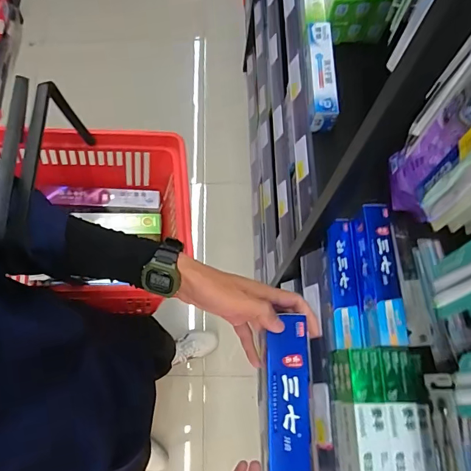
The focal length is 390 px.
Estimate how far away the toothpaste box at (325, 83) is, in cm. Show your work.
Edges: (320, 22), (325, 129)
Physical size ~ 22.2 cm
Size in the image = sqrt((325 - 320)**2 + (129 - 22)**2) = 107 px
Depth = focal length * physical size / size in the image = 390 * 22.2 / 107 = 80.9 cm
